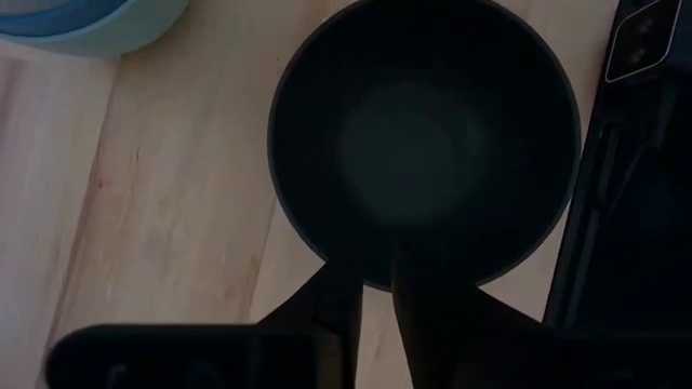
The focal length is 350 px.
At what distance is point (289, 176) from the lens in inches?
7.32

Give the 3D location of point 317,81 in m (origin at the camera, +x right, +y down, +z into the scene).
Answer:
(-0.017, -0.065, 0.196)

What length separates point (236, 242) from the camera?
9.94 inches

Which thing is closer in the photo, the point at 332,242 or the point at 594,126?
the point at 332,242

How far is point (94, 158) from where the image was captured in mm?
254

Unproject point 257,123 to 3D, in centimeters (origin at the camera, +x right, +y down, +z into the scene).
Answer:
(-6.6, -5.4, 25.4)

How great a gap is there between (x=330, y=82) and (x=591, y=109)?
0.633 feet

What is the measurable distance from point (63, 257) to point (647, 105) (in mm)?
408

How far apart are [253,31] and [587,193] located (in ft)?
0.881

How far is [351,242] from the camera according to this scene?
20.1 cm

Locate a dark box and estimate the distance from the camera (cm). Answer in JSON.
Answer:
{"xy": [639, 162], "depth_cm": 24.3}

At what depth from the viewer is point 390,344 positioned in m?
0.251

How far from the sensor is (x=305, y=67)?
0.181 m

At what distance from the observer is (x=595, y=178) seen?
248mm

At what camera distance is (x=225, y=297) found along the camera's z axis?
0.252 meters

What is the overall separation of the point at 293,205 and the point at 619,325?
0.810 ft

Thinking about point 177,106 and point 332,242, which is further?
point 177,106
